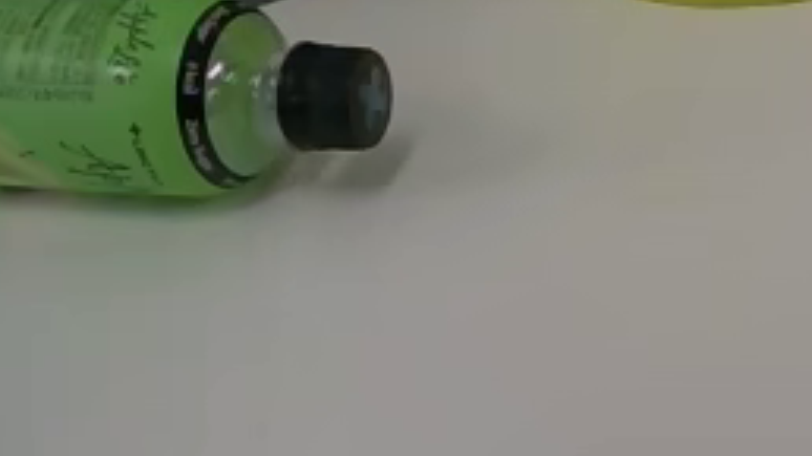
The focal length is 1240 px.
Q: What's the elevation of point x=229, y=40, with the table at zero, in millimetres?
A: 53
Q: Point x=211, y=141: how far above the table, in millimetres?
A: 30
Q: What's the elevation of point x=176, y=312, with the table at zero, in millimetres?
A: 0
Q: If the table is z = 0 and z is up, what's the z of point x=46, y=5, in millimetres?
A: 63
